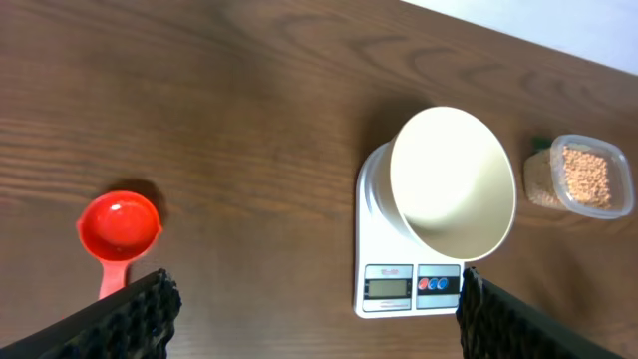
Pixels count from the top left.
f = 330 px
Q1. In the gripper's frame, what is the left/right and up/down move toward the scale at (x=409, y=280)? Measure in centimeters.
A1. 10.7 centimeters right and 21.1 centimeters down

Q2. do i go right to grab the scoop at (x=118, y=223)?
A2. No

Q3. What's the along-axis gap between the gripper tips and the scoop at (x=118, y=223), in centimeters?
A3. 18.6 centimeters

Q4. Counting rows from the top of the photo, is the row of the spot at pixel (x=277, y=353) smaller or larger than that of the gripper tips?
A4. Larger

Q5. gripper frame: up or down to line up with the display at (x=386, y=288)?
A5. Down

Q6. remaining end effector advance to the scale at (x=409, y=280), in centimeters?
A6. 22.8 centimeters

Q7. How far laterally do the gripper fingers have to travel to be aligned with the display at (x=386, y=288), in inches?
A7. 3.0 inches right

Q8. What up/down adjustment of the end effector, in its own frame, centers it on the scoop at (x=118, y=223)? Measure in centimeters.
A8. 10.1 centimeters down

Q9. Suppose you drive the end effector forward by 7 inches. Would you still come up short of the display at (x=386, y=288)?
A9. Yes

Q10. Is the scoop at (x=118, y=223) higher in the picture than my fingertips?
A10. Yes

